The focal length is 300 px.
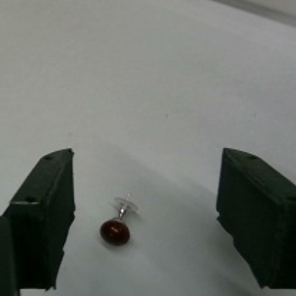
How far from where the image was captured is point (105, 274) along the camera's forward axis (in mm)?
112

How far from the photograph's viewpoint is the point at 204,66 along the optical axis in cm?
15.9

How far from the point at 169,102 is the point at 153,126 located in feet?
0.051

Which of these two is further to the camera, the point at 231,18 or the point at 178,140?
the point at 231,18

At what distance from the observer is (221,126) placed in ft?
0.461

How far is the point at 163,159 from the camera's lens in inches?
5.29

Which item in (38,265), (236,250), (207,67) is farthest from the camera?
(207,67)

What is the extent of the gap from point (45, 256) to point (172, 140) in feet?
0.278

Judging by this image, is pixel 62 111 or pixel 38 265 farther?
pixel 62 111

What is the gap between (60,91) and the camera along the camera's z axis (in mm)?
159

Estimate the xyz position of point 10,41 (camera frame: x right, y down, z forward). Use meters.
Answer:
(-0.086, -0.067, 0.183)

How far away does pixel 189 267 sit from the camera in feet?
0.367

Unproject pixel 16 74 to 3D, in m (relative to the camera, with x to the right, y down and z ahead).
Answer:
(-0.076, -0.042, 0.168)

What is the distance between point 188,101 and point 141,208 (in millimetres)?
58

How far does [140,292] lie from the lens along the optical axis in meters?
0.109

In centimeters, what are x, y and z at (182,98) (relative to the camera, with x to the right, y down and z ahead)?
(1.6, -2.4, 15.0)

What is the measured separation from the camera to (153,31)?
175 millimetres

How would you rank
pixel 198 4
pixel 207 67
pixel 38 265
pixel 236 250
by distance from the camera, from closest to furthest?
1. pixel 38 265
2. pixel 236 250
3. pixel 207 67
4. pixel 198 4

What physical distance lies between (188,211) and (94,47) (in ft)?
0.352

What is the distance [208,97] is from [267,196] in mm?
83

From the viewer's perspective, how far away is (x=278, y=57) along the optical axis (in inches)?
6.20

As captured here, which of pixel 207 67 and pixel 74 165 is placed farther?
pixel 207 67

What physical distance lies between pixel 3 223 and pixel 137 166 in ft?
0.251
